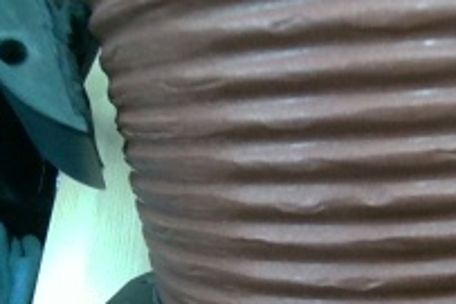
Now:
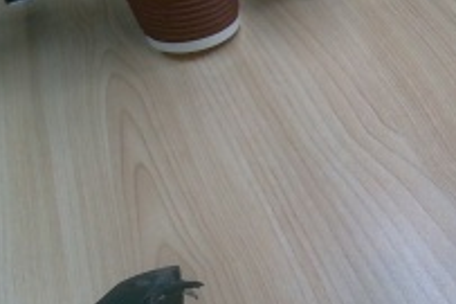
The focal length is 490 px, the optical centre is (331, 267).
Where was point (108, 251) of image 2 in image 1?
hidden
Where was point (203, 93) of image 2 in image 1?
hidden
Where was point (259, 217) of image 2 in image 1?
hidden
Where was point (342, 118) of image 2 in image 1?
out of view
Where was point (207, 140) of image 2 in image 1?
hidden
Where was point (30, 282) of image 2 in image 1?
hidden
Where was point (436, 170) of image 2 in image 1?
out of view
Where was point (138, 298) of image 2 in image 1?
on the gripper
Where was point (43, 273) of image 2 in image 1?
hidden
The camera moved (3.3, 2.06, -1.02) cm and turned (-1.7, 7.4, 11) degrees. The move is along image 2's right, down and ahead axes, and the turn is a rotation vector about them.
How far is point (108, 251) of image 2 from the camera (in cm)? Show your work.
Same point in image 1: hidden, so can't triangulate
Depth by eye ≈ 23.4 cm
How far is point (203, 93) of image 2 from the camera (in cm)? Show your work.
Same point in image 1: hidden, so can't triangulate
Depth by eye ≈ 28.7 cm
